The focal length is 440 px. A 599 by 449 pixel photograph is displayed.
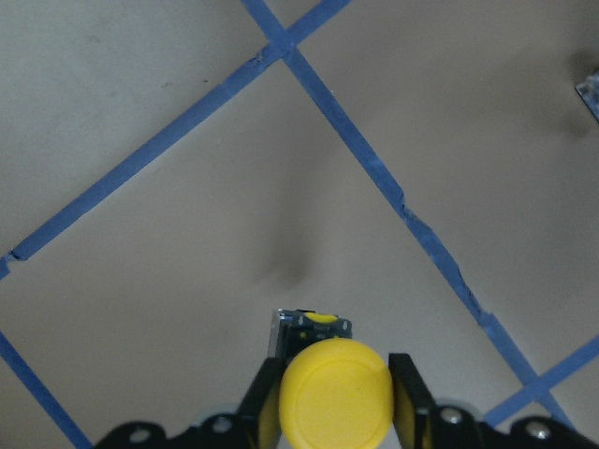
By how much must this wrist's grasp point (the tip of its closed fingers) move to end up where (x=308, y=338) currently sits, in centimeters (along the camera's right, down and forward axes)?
(-0.9, -0.9, 2.7)

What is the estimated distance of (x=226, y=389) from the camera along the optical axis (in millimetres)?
257

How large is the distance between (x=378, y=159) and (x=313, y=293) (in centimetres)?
8.4

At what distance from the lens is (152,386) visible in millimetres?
259

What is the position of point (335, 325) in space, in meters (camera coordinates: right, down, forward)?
(0.015, 0.044, 0.191)

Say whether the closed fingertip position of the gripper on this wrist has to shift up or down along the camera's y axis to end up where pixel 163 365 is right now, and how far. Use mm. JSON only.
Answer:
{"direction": "down", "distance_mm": 26}

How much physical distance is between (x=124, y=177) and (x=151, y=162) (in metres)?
0.018

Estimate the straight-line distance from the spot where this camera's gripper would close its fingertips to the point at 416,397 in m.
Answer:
0.042

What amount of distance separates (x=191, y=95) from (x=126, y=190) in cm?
6.5

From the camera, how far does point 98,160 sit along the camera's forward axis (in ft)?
0.809

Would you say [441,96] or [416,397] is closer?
[416,397]

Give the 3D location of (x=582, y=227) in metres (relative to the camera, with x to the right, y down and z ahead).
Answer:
(0.154, 0.002, 0.237)

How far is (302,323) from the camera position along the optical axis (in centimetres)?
19.0

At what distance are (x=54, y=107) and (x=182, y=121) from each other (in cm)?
7.4

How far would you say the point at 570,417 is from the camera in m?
0.248

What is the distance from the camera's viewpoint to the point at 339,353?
0.145 m

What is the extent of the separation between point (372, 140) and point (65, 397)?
0.237 meters

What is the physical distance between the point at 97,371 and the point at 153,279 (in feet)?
0.220

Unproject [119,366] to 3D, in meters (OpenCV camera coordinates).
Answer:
(-0.108, 0.084, 0.258)

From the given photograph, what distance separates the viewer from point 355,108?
23.7 cm

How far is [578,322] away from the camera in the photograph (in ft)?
0.796

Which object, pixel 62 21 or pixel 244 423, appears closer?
pixel 244 423

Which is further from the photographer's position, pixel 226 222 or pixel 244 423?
pixel 226 222

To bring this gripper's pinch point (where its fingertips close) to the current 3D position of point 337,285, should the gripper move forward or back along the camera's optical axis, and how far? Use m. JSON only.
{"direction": "forward", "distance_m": 0.087}

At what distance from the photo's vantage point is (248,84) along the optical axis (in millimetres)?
238
